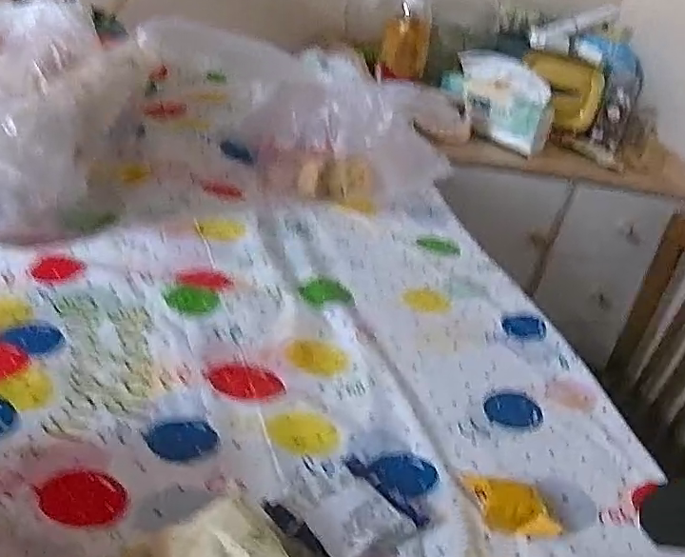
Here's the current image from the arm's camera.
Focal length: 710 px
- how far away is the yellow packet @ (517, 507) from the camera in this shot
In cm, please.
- It's 40.3 centimetres away.
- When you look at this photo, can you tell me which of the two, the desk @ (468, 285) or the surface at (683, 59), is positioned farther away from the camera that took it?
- The surface at (683, 59) sits farther back.
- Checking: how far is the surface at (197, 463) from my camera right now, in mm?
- I'd say 398 millimetres.
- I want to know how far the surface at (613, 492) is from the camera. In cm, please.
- 46.3 centimetres, roughly.
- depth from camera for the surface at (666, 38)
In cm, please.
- 120.2 centimetres or so.
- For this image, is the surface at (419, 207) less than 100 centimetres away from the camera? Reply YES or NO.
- YES
